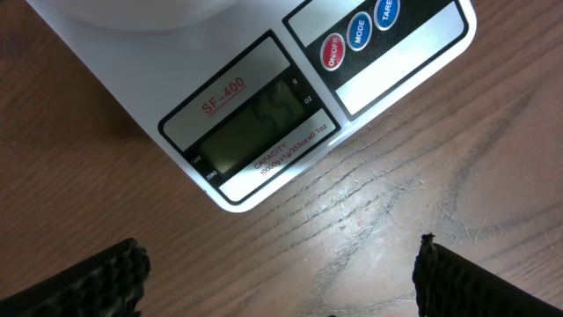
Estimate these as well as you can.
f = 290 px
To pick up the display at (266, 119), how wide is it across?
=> Something like 2.2 cm.
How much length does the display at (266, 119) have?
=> Looks like 5.2 cm.
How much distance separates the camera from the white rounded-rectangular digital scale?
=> It's roughly 13.0 cm from the lens.
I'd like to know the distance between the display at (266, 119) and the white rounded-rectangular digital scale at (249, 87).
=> Estimated: 1.7 cm.
